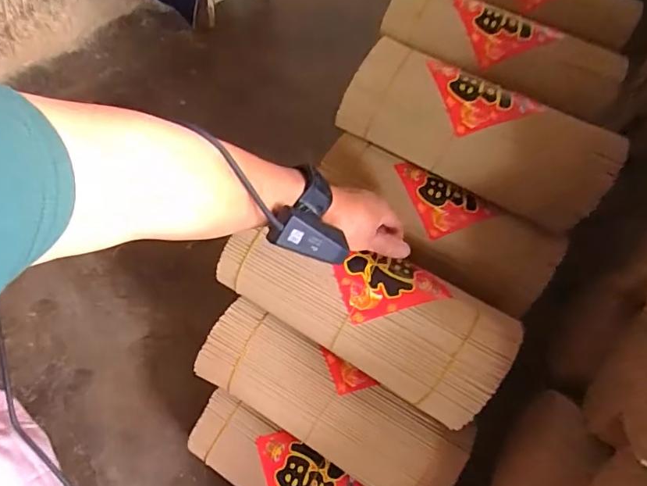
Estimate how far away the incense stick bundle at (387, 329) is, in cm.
51.1
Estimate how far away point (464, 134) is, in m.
0.529
